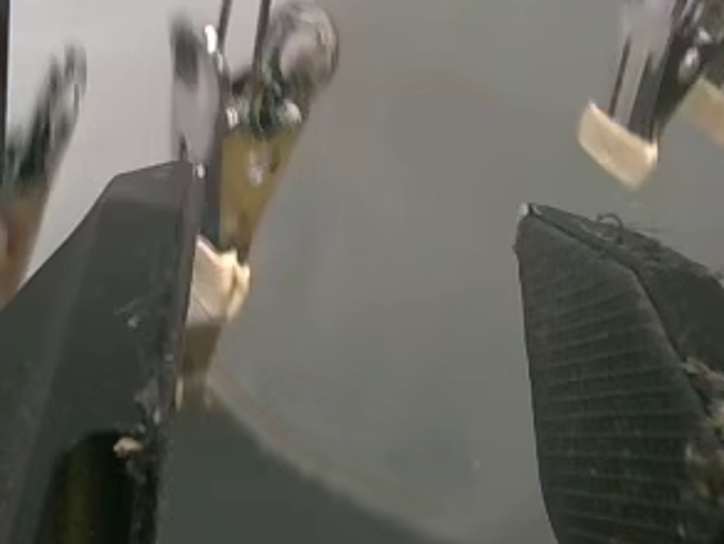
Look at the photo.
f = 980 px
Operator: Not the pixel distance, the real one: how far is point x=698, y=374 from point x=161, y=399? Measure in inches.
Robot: roughly 1.5 inches
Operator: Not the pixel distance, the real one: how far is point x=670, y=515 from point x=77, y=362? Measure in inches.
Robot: roughly 1.7 inches
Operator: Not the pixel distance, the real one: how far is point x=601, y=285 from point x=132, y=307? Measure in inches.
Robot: roughly 1.6 inches
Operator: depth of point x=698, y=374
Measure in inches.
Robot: roughly 3.0 inches
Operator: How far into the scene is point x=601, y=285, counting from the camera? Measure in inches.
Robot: roughly 3.5 inches
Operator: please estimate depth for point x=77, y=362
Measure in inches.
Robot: roughly 2.7 inches
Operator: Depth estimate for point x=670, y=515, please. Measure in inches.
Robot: roughly 2.9 inches
